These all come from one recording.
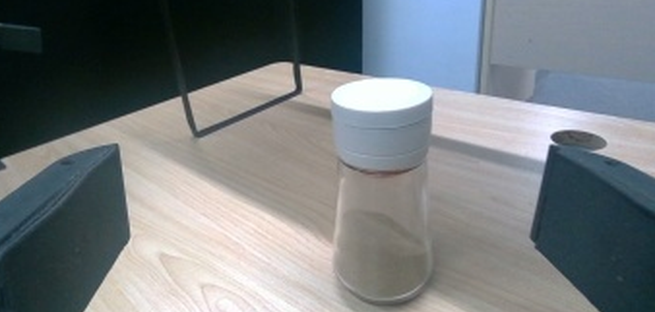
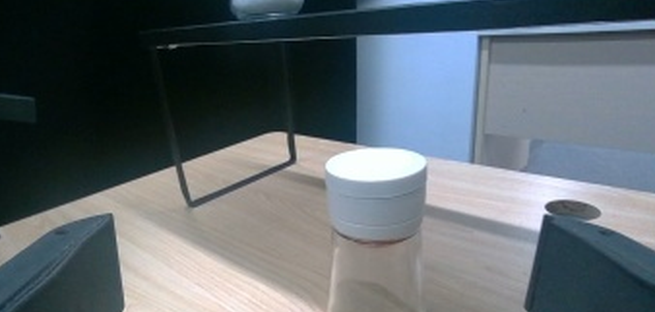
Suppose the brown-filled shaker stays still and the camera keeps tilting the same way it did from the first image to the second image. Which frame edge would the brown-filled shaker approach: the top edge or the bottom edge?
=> the bottom edge
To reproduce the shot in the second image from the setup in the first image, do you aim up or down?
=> up
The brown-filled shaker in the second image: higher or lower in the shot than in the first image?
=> lower
